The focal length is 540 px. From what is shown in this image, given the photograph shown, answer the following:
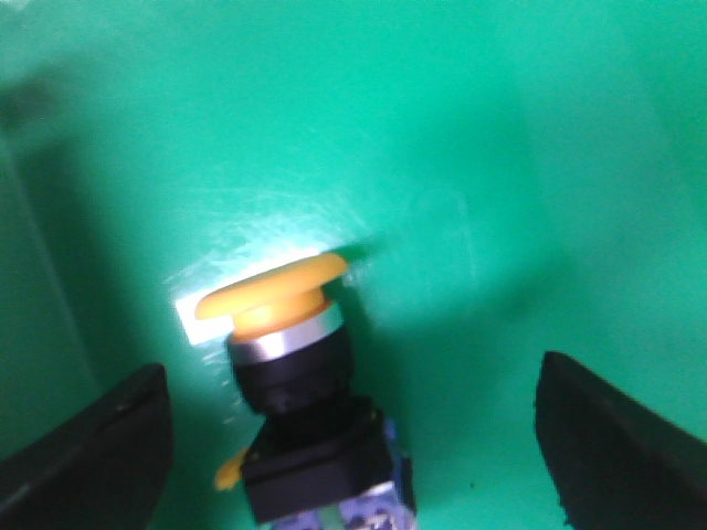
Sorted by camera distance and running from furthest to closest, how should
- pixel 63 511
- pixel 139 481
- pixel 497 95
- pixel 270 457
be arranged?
pixel 497 95 > pixel 270 457 > pixel 139 481 > pixel 63 511

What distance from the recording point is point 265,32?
158mm

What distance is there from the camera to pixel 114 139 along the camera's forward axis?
0.524ft

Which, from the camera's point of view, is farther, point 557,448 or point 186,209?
point 186,209

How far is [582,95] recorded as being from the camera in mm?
154

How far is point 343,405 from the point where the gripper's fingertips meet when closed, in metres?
0.021

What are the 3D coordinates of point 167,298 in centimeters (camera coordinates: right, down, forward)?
(-5.3, 1.4, 16.0)

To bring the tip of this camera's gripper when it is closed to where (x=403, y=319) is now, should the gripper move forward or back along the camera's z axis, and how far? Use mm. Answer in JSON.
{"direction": "forward", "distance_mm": 41}

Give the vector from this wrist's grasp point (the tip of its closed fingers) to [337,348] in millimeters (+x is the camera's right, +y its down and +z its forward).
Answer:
(-6, -8, 17)

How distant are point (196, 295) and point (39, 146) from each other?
63mm

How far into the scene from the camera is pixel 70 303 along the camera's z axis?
6.19 inches

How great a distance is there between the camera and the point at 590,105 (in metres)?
0.154

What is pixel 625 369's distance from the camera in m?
0.154

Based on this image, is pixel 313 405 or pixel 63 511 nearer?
pixel 63 511

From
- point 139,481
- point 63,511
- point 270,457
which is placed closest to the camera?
point 63,511

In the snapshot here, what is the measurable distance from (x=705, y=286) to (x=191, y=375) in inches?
5.83

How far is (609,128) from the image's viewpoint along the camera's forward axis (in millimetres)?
154

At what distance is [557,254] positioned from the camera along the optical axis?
6.11 inches

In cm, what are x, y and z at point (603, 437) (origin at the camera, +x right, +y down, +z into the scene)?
(4.1, 3.0, 8.9)

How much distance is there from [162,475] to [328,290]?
6.7 cm

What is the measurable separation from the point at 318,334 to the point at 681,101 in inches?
4.72

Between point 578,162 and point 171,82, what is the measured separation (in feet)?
0.390

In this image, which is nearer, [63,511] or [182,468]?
[63,511]

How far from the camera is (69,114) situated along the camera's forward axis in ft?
0.525

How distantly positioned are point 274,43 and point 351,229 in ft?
0.190

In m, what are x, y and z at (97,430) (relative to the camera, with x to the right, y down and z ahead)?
(-0.039, 0.028, 0.086)

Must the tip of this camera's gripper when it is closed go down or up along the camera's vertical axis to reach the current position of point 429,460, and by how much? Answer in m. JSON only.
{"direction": "down", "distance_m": 0.028}
